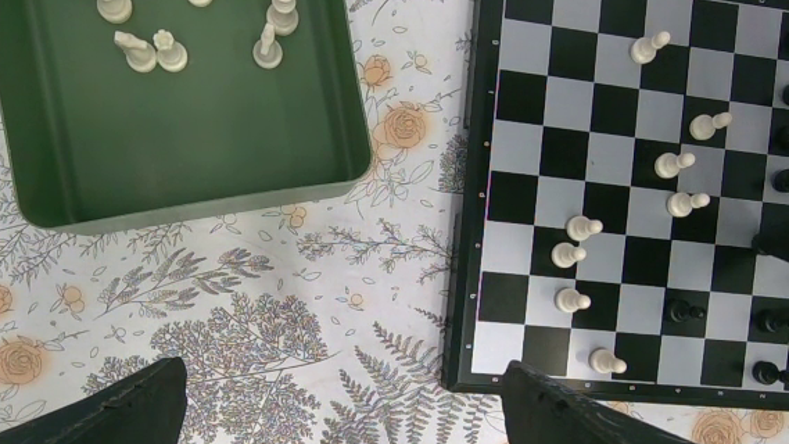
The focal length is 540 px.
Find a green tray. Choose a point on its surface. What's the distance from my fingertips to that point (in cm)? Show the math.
Where the fingertips would meet: pixel (340, 371), depth ≈ 14.9 cm
Green tray: pixel (179, 143), depth ≈ 33.1 cm
Ahead = object depth - fingertip depth = 33.1 - 14.9 = 18.2 cm
Right of the fingertips ≈ -10.1 cm
Down from the fingertips ≈ -11.6 cm
Distance = √(ahead² + right² + down²) = √(18.2² + (-10.1)² + (-11.6)²) = 23.8 cm
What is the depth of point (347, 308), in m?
0.35
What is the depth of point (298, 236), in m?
0.34
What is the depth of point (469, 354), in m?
0.34
